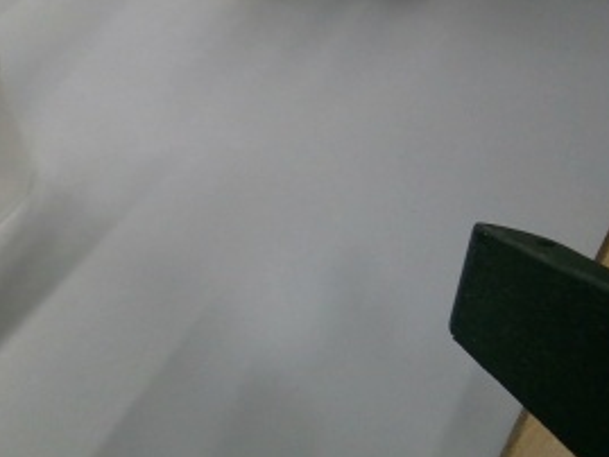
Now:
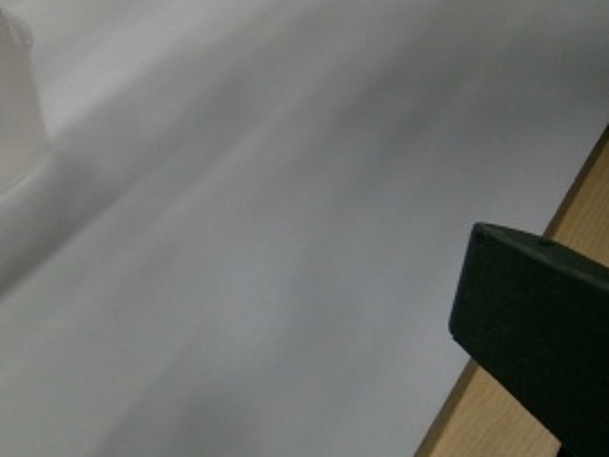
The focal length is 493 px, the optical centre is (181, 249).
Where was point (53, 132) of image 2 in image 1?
[39, 158]
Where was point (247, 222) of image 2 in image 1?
[258, 238]
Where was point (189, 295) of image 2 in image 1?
[198, 328]
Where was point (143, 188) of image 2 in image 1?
[142, 208]
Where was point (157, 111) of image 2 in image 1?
[152, 118]
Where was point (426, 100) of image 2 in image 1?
[453, 73]
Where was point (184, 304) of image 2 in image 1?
[193, 339]
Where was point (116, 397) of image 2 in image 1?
[125, 453]
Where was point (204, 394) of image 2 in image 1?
[222, 445]
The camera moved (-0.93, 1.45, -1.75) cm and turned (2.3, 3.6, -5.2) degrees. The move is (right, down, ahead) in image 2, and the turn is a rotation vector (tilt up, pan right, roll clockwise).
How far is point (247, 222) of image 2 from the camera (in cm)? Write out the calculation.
Match in image 1: (258, 238)
Lens distortion: small
Without the rotation = (258, 238) rotated by (-2.3, -3.6, 5.2) degrees = (226, 263)
Parallax in y = 263 - 222 = 41 px
Pixels from centre = 263 - 249 = 14 px
Depth = (focal length × move down - pixels from centre × move ahead) / parallax = (493 × 1.45 - 14 × (-1.75)) / 41 = (714.85 - (-24.5)) / 41 = 739.35 / 41 = 18.0 cm
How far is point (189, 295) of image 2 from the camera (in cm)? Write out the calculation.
Match in image 1: (198, 328)
Lens distortion: small
Without the rotation = (198, 328) rotated by (-2.3, -3.6, 5.2) degrees = (159, 348)
Parallax in y = 348 - 295 = 53 px
Pixels from centre = 348 - 249 = 99 px
Depth = (focal length × move down - pixels from centre × move ahead) / parallax = (493 × 1.45 - 99 × (-1.75)) / 53 = (714.85 - (-173.25)) / 53 = 888.1 / 53 = 16.8 cm
